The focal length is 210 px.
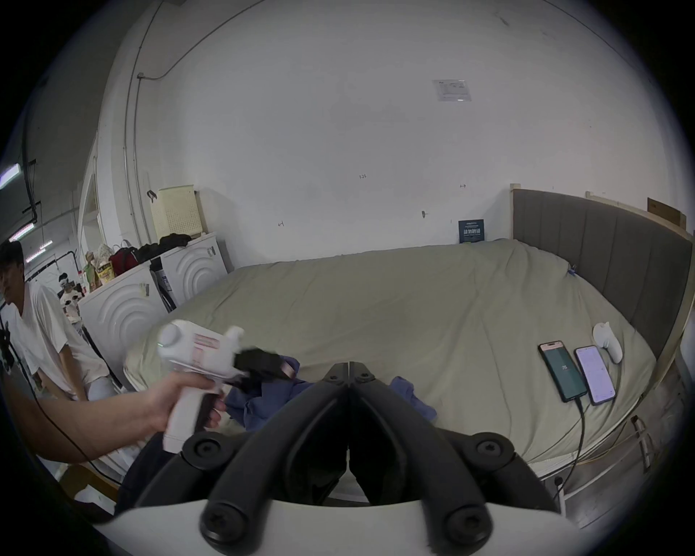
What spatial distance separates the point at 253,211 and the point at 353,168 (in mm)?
818

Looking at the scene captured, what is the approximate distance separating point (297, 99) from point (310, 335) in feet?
4.821

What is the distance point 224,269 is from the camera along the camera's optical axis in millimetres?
1534

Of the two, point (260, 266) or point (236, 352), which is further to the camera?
point (260, 266)

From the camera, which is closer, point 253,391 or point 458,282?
point 253,391

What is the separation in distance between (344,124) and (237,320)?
124.4 centimetres

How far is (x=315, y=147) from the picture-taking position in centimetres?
115.1

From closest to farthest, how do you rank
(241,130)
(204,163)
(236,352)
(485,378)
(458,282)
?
(236,352) < (485,378) < (458,282) < (241,130) < (204,163)

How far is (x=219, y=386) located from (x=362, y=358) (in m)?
0.306

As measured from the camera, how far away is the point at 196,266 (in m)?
1.252

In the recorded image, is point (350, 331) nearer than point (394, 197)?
Yes

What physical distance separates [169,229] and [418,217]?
1.820m

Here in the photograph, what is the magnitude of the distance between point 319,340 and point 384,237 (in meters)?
0.922

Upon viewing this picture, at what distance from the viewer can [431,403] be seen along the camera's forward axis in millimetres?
306

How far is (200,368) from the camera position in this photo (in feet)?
0.729

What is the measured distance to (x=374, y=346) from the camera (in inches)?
18.79

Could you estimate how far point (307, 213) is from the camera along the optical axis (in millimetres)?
1341

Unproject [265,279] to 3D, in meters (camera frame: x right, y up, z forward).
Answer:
(-0.465, -0.005, 1.113)

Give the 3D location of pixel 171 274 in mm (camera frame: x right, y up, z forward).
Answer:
(-1166, 23, 1039)

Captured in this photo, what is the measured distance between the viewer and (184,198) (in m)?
1.289

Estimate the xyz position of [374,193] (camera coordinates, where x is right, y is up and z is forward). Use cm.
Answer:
(16.4, 52.8, 119.9)

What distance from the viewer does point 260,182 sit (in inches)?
52.08

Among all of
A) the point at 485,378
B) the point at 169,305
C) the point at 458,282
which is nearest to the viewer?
the point at 485,378
